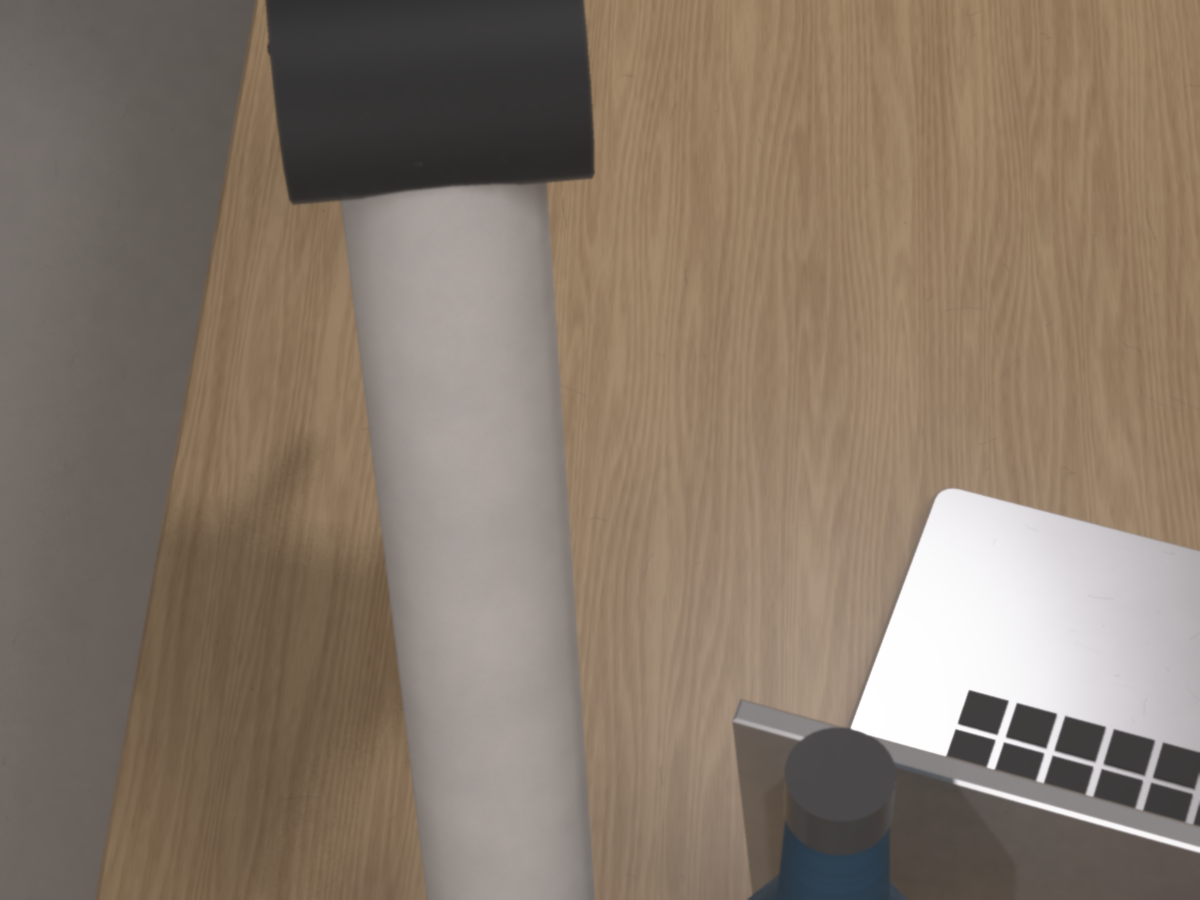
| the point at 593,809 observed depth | 1190 mm |
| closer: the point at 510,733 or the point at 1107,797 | the point at 510,733 |
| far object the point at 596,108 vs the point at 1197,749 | the point at 596,108 |
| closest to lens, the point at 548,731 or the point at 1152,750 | the point at 548,731 |
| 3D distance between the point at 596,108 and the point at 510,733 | 651 mm |
